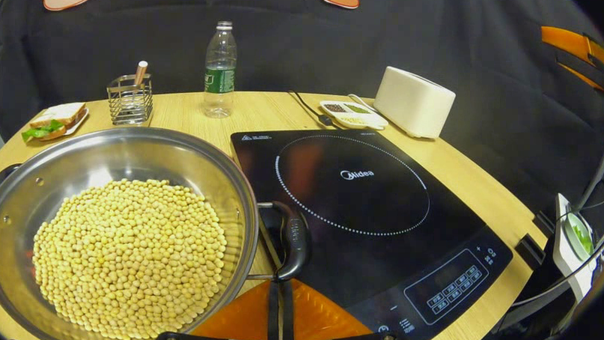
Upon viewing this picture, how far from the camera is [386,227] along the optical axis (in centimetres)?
22.3

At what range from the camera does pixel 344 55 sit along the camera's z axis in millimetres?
745

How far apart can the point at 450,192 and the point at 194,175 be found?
1.114 feet

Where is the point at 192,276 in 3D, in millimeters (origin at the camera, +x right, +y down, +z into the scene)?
(-85, 98, 160)

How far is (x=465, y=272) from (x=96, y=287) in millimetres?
338

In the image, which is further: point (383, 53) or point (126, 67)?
point (383, 53)

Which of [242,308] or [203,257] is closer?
[242,308]

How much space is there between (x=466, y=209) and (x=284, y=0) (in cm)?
74.7

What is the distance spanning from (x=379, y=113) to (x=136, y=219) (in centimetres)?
67.3

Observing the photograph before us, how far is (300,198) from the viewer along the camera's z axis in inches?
9.39

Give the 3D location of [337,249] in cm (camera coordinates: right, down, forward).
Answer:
(3.2, 7.6, 19.1)

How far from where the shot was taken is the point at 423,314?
14.0 cm

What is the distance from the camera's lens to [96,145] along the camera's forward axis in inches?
8.08

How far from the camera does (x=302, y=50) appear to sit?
686 mm

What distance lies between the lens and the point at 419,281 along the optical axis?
0.169m

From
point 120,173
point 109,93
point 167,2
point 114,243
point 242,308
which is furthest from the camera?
point 167,2

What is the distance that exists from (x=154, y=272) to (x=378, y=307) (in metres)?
0.179

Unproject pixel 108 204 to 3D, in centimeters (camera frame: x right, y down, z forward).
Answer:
(-20.6, 4.4, 19.2)

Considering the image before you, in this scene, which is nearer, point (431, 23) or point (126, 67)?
point (126, 67)

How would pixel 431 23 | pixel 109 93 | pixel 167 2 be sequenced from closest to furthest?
pixel 109 93
pixel 167 2
pixel 431 23

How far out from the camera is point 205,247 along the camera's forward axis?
185 mm

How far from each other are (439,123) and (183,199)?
600 mm

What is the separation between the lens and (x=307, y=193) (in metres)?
0.246
